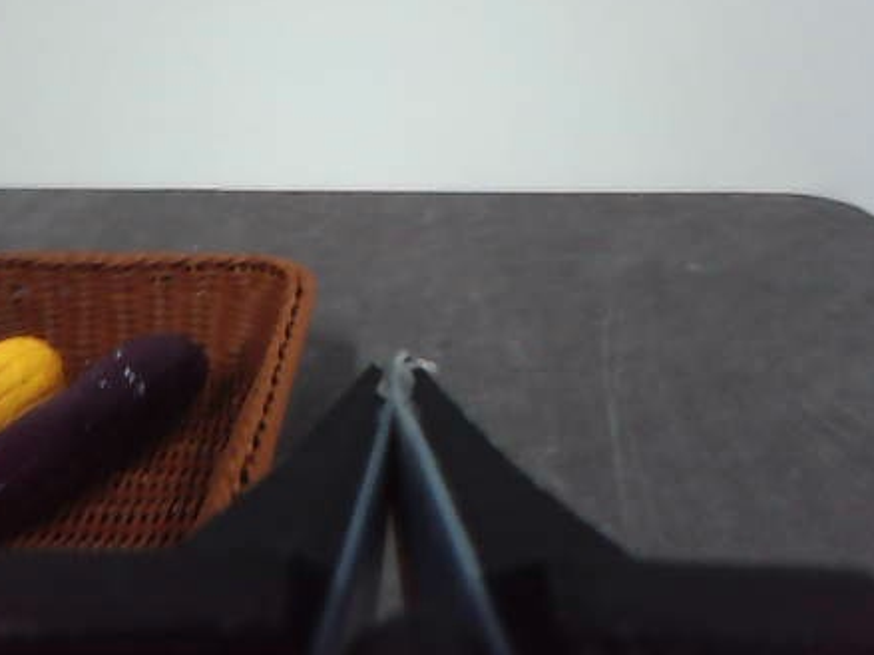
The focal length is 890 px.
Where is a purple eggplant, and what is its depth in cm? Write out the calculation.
Location: (138, 391)
Edges: (38, 404), (94, 481)
Apparent size = √((94 - 38)² + (481 - 404)²) = 95 px
Physical size ≈ 3.8 cm
Distance = focal length × physical size / apparent size = 890 × 3.8 / 95 = 35.6 cm
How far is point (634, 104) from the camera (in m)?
0.74
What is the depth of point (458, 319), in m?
0.55
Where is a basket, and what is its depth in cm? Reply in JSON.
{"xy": [243, 307], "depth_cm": 46.3}
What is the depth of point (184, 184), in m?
0.77
